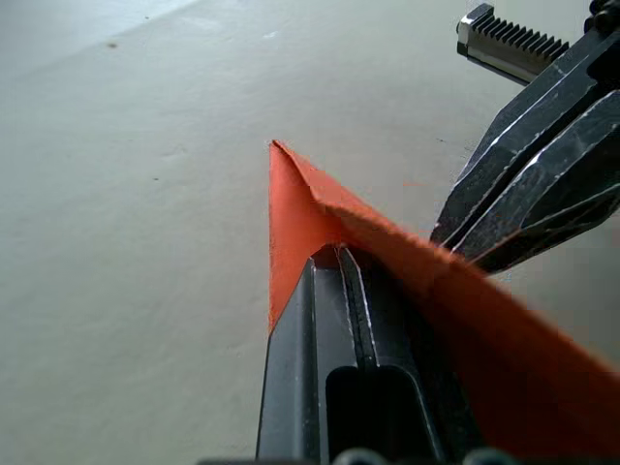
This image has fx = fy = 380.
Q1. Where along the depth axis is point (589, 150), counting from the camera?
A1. Approx. 6.9 cm.

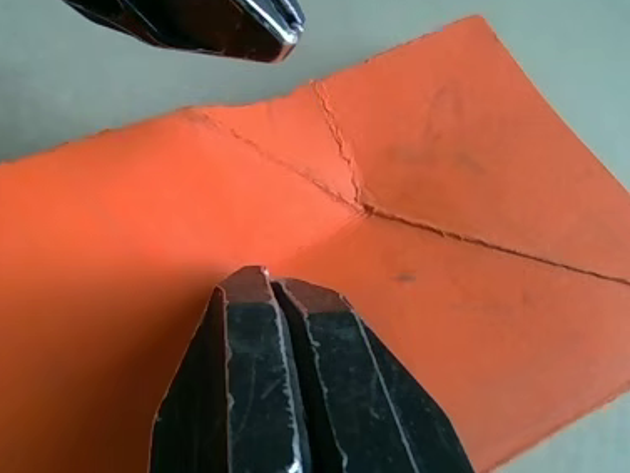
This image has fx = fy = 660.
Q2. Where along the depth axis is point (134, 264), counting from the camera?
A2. Approx. 10.1 cm.

